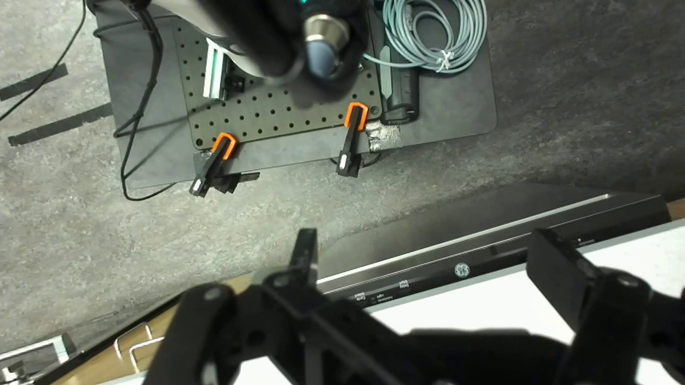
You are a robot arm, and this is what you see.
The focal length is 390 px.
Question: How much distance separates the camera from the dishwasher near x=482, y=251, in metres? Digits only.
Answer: 0.555

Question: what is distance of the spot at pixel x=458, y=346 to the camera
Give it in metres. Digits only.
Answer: 0.091

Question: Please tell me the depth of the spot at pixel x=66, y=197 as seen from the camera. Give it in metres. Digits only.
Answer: 1.623

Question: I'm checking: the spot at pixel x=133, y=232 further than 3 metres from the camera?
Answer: no

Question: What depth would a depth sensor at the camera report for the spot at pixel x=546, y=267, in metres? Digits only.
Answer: 0.145

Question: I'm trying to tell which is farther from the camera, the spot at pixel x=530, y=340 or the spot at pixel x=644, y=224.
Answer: spot at pixel x=644, y=224

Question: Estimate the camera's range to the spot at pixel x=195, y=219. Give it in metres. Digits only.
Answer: 1.525

